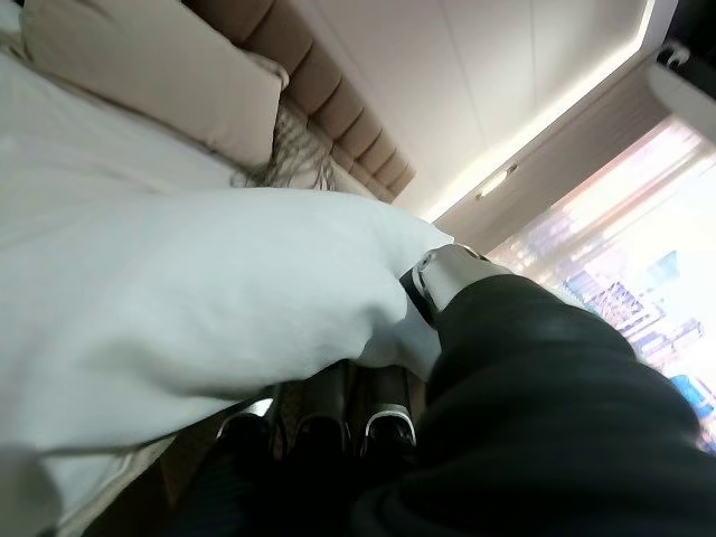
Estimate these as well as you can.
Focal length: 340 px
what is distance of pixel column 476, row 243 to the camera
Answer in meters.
3.29 meters.
